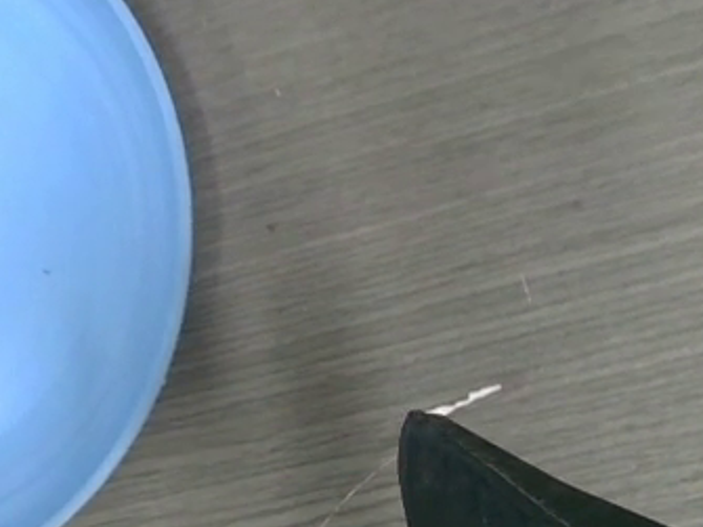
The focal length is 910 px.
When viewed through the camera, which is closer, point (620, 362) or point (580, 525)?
point (580, 525)

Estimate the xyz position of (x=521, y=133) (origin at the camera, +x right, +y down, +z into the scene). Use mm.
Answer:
(41, -32, 246)

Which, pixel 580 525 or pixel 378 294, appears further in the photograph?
pixel 378 294

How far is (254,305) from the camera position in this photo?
0.803 feet

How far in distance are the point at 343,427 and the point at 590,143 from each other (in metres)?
0.095

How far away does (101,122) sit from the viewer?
0.785 ft

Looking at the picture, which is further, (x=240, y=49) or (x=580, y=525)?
(x=240, y=49)

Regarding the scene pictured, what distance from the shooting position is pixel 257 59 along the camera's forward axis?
0.813 feet

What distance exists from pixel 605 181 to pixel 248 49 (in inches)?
3.82

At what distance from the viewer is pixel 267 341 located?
24.4 centimetres

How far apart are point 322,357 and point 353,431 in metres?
0.021

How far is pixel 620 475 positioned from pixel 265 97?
13.2cm

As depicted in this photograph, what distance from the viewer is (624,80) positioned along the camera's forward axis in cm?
24.7

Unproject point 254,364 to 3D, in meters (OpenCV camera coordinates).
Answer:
(-0.026, 0.027, 0.244)

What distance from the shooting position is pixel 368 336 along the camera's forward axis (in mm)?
244

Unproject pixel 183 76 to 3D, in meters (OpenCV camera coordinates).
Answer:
(-0.046, -0.051, 0.248)

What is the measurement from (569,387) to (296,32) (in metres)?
0.116

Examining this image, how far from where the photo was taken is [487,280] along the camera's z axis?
0.245 meters

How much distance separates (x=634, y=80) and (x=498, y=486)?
160mm

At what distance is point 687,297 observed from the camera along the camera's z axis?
0.245 m

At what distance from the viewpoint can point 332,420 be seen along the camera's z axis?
24.3 cm
